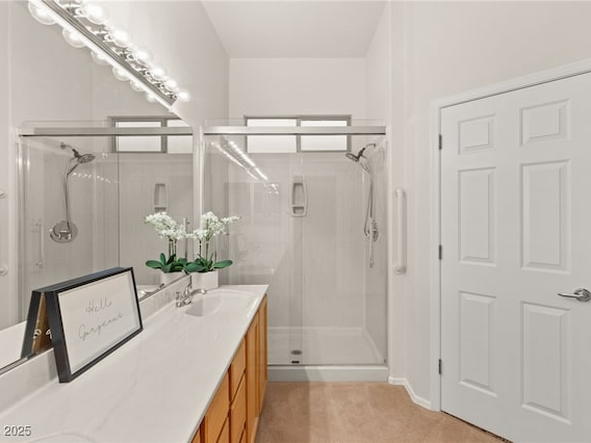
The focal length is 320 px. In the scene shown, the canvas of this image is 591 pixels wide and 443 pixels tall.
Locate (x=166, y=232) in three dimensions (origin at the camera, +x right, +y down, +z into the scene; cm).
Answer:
(-73, 6, 183)

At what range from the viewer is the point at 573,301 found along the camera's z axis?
1673 millimetres

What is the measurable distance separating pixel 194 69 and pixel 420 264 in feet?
7.91

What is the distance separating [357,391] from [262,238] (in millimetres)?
1462

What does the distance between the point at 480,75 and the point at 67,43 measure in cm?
219

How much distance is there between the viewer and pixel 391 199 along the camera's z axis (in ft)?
8.43

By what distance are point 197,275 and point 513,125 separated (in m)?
2.21

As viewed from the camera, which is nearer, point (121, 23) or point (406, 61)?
point (121, 23)

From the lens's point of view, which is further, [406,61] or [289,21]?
[289,21]

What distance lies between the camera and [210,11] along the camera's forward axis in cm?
298

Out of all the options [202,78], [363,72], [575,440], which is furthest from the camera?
[363,72]

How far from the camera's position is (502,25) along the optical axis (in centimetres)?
189

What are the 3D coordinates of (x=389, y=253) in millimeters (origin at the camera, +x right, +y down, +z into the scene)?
(787, 265, 2612)

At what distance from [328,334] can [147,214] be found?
6.06 feet

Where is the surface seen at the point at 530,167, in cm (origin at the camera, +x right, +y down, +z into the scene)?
(138, -31, 181)

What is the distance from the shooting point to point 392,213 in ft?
8.48

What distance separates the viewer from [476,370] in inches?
80.3

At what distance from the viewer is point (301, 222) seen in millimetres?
2814

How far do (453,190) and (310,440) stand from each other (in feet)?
6.01

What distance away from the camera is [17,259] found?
96 cm

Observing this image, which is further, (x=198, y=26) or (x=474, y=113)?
(x=198, y=26)

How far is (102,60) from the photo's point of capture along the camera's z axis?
56.4 inches

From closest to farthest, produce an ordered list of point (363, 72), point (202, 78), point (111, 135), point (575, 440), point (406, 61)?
point (111, 135)
point (575, 440)
point (406, 61)
point (202, 78)
point (363, 72)
